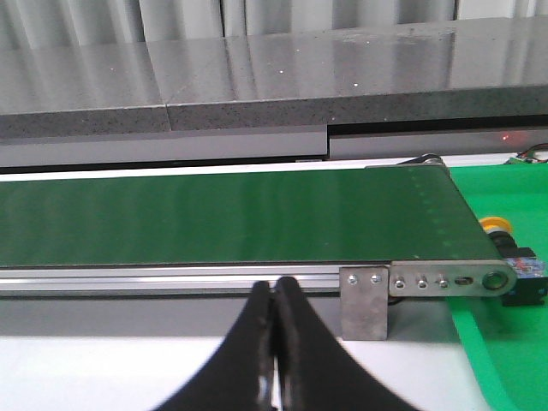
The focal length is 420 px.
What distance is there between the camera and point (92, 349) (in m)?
0.314

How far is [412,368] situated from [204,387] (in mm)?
243

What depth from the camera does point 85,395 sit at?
279 mm

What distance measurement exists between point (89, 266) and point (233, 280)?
105 mm

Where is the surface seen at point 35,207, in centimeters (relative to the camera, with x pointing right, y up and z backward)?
(-22.1, -1.0, -38.6)

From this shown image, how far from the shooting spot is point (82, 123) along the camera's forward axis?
55.7 centimetres

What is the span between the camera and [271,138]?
559 millimetres

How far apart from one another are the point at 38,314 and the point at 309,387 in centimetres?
36.0

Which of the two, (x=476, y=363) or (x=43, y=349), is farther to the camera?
(x=43, y=349)

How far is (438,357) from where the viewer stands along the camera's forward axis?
280 mm

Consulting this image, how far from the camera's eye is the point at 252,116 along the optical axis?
1.750 feet

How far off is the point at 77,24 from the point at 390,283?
0.995 meters

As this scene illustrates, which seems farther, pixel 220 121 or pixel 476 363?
pixel 220 121

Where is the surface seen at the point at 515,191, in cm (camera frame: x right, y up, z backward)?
(24.3, 0.5, -43.3)

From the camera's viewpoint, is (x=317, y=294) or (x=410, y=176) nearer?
(x=317, y=294)

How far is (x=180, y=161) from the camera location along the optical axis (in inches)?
23.17

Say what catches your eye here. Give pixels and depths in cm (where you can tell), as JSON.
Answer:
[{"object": "green tray", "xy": [505, 359], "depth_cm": 26.8}, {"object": "button", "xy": [505, 257]}, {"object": "metal end bracket", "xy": [368, 300], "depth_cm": 28.4}]

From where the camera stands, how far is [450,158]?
53.4 centimetres
